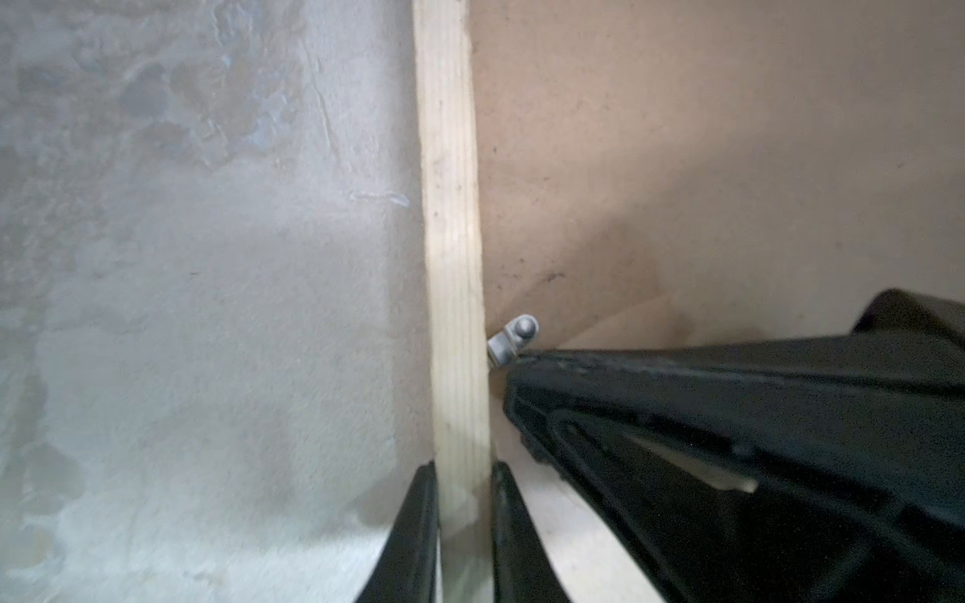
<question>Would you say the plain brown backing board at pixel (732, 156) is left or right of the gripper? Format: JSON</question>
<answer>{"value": "right"}</answer>
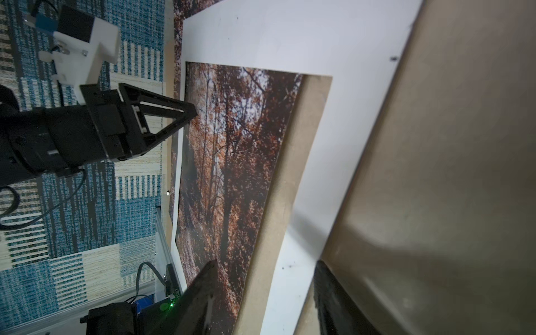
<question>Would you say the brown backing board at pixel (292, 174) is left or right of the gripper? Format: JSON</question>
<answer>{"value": "right"}</answer>
